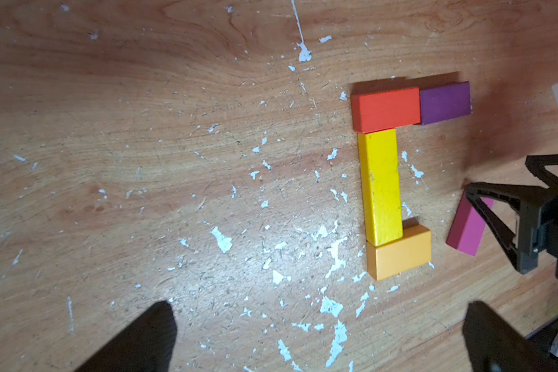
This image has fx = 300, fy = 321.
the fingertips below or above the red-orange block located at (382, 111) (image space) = below
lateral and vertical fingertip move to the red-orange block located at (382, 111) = right by 0.052 m, up by 0.006 m
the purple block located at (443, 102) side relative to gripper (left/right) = right
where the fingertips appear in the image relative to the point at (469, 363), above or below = above
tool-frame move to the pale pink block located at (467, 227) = right by 0.147 m, down by 0.107 m, forward by 0.164 m
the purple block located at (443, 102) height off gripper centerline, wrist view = up by 0.004 m
